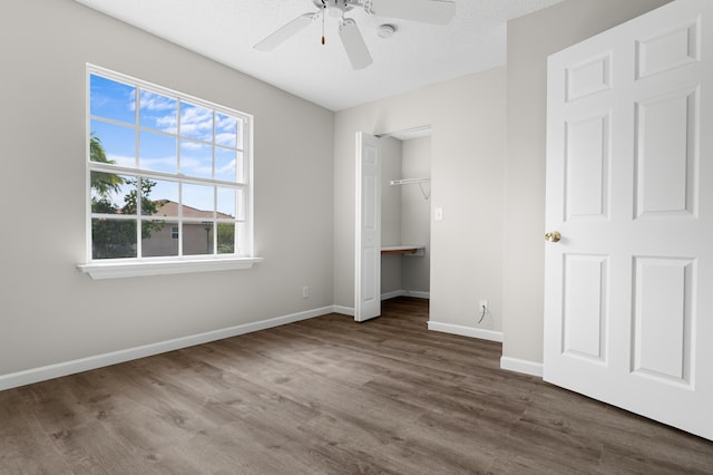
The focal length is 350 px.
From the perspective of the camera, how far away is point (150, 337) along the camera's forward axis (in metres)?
2.91

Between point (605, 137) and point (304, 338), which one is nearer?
point (605, 137)

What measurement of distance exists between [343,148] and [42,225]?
319cm

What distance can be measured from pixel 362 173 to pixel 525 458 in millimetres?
3184

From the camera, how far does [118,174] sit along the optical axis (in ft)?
9.16

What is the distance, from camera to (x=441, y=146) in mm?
3799

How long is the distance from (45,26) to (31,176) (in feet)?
3.36

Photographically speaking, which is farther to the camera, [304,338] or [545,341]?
[304,338]

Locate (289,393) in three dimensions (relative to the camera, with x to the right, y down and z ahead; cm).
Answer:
(-43, 99, 223)

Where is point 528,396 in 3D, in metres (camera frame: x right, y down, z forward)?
(1.07, 0.99, 2.19)

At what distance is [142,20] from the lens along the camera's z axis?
8.91 feet

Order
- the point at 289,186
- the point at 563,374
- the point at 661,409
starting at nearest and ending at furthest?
the point at 661,409, the point at 563,374, the point at 289,186

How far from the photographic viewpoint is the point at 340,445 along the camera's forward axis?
1660 millimetres

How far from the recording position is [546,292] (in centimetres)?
238

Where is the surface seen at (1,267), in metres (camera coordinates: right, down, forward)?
(-2.23, 0.19, 2.21)

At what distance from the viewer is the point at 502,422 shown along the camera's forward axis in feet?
6.13

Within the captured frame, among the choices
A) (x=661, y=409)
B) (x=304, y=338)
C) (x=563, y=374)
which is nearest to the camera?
(x=661, y=409)

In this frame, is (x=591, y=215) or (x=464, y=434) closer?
(x=464, y=434)

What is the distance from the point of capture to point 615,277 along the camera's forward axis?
2020 mm

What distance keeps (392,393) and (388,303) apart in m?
3.10

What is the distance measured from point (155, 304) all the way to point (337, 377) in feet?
5.43

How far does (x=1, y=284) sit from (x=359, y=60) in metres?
2.69

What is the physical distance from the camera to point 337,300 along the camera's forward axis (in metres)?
4.71
